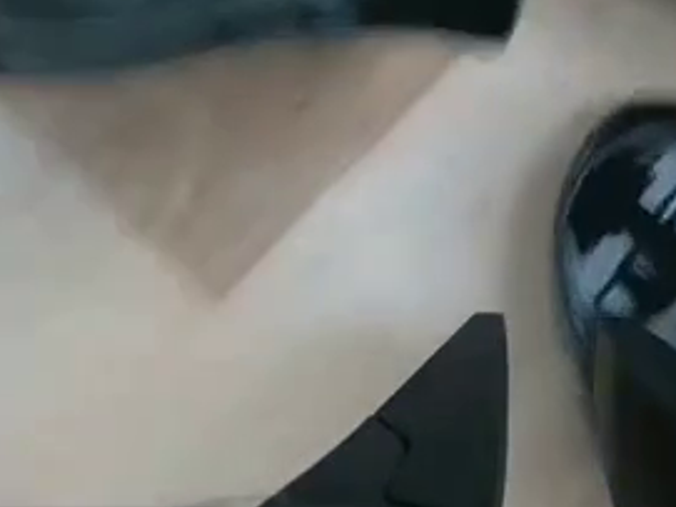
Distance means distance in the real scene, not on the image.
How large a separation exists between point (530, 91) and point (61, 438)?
9.0 centimetres

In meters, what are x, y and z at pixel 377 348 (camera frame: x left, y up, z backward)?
(-0.007, -0.015, -0.129)

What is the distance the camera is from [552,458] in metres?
0.132

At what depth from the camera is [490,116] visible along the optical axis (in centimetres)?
13.6

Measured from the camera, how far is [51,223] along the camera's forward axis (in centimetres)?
12.2

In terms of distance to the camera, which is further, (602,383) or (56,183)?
(56,183)

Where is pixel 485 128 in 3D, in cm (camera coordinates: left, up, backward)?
(-2.5, 2.1, -13.6)

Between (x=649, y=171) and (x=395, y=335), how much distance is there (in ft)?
0.171

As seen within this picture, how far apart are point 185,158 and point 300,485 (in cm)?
7.1

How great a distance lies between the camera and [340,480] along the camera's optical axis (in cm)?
6.5

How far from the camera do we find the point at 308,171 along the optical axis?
12.9 centimetres

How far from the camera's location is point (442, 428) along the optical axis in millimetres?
73

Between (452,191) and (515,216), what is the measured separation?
0.012 meters

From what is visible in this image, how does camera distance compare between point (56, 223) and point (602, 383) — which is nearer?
point (602, 383)

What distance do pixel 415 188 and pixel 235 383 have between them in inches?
1.61

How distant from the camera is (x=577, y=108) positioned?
0.139 meters

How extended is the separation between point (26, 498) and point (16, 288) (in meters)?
0.028

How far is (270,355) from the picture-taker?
0.412 feet

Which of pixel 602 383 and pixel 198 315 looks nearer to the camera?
pixel 602 383

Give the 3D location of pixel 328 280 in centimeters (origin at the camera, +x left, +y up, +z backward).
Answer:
(0.1, -0.4, -12.8)

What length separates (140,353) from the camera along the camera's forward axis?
123 millimetres
